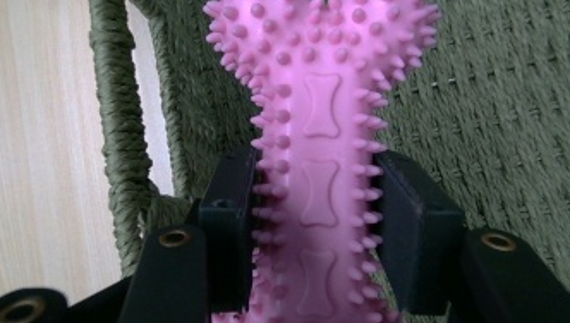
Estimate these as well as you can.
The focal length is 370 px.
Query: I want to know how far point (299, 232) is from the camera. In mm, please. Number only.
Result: 75
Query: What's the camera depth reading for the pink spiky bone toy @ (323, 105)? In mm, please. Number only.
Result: 76
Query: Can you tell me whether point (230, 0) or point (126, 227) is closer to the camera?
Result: point (230, 0)
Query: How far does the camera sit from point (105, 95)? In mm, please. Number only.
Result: 108
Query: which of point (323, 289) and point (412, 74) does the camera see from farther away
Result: point (412, 74)
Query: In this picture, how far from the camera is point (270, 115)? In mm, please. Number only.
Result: 79
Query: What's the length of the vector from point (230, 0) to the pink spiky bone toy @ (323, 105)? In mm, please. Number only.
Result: 31
